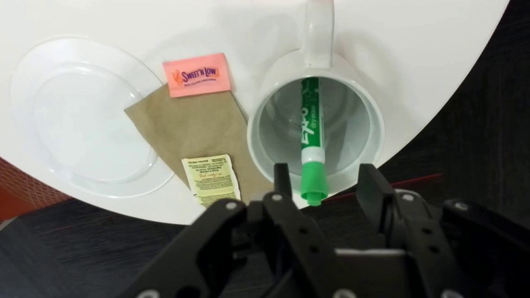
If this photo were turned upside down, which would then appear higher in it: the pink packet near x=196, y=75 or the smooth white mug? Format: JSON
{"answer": "the smooth white mug"}

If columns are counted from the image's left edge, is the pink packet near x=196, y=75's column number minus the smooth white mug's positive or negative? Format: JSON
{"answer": "negative"}

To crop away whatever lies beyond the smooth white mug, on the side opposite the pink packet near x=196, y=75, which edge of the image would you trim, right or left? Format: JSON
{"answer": "right"}

